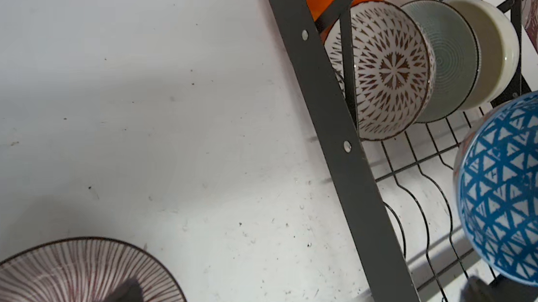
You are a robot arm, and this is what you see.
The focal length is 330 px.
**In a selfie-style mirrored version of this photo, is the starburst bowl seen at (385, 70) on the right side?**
no

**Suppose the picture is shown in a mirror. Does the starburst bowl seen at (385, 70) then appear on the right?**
no

